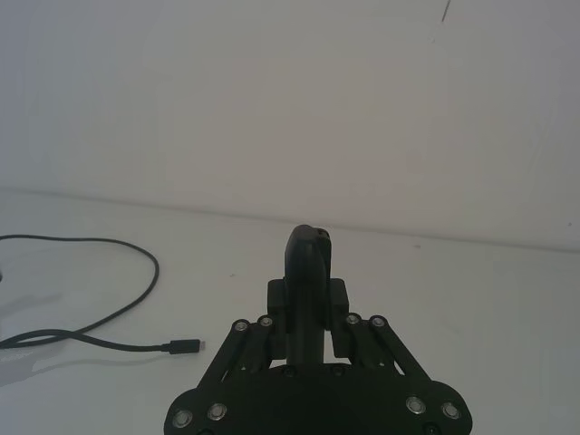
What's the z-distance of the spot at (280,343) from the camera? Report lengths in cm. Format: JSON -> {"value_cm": 14.8}
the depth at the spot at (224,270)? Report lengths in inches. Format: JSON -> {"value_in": 17.1}
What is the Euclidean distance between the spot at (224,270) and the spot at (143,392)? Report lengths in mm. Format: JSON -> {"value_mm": 166}
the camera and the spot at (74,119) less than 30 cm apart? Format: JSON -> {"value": false}
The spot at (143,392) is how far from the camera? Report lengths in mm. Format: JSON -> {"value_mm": 296}
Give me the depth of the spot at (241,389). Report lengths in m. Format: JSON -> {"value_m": 0.106}
